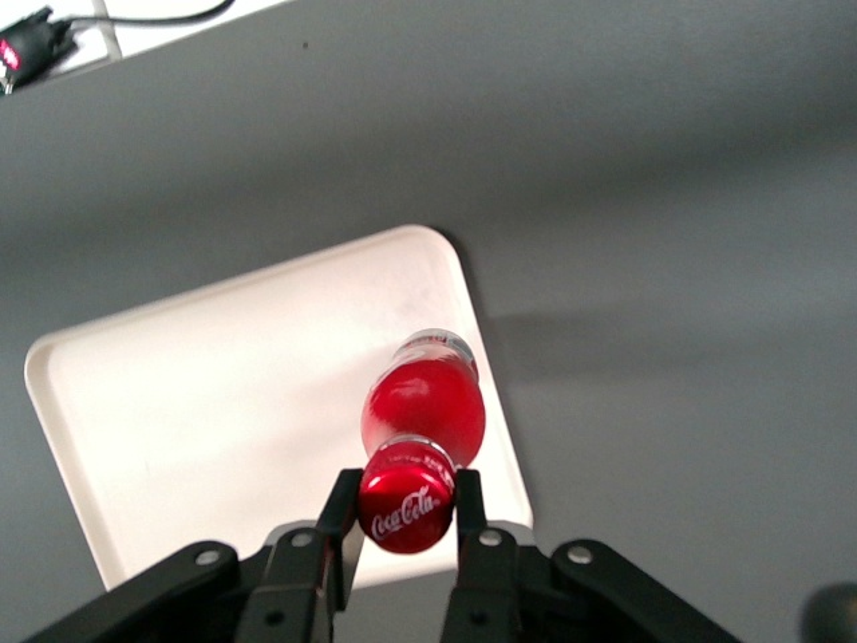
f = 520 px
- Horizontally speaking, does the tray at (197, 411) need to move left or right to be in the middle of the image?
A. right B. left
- A. right
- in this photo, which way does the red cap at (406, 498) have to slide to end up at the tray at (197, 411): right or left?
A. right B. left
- B. left
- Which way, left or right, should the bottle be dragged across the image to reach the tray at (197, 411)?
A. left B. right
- A. left
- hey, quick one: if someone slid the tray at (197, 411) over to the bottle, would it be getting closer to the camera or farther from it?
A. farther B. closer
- B. closer
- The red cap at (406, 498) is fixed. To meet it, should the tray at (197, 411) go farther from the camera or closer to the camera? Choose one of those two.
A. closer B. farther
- A. closer
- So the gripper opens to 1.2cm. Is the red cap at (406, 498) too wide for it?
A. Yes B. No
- A. Yes
